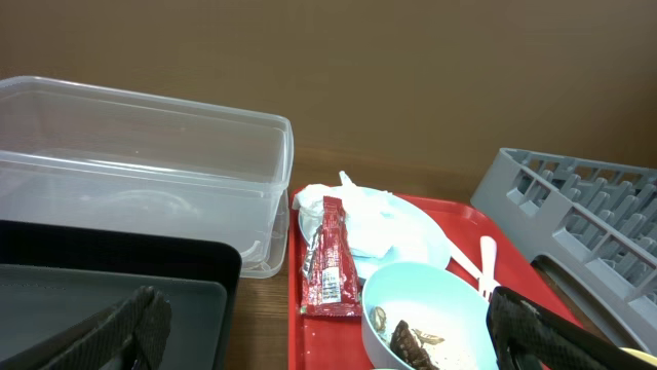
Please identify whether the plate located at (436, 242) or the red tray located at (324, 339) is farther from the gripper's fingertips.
the plate
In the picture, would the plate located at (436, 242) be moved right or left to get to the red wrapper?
left
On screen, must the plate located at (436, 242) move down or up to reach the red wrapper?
down
